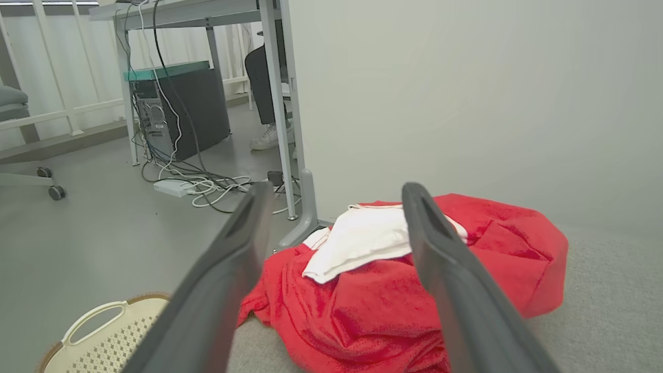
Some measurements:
which one closer to camera, the surface at column 503, row 108 or the surface at column 209, row 163?
The surface at column 503, row 108
which one closer to camera, the surface at column 37, row 6 or the surface at column 574, row 301?
The surface at column 574, row 301
which one closer to camera, the surface at column 54, row 34 or the surface at column 440, row 249?
The surface at column 440, row 249
I want to know how far the surface at column 35, row 303 is from the camera.
96.7 cm
